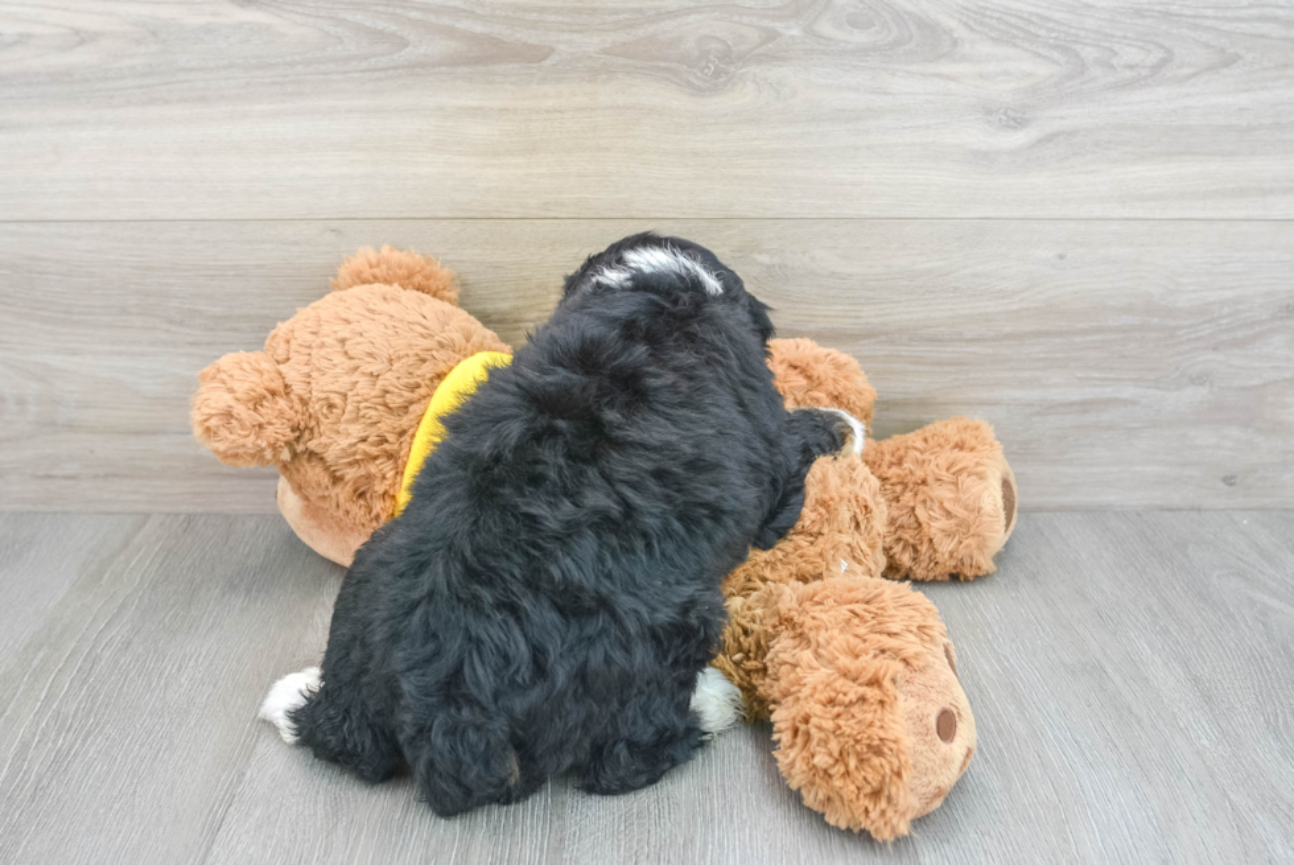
Before I do anything, I need to know how wide the black puppy is. (Unit: inches) Answer: 6.1 inches
Does the black puppy or the yellow fabric scarf sit farther from the camera? Answer: The yellow fabric scarf
